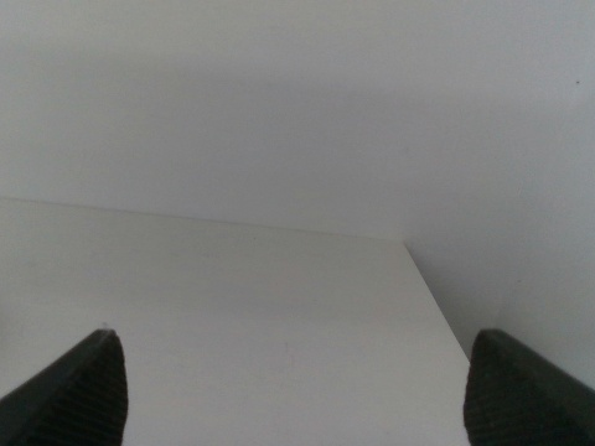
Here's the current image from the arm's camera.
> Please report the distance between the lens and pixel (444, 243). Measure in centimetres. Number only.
69.7
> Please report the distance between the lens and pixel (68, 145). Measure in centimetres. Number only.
60.5
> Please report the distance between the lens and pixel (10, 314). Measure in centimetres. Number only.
42.0
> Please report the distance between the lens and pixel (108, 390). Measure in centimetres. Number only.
10.4
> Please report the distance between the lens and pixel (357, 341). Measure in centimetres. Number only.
47.7
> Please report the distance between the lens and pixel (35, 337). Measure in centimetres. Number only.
40.3
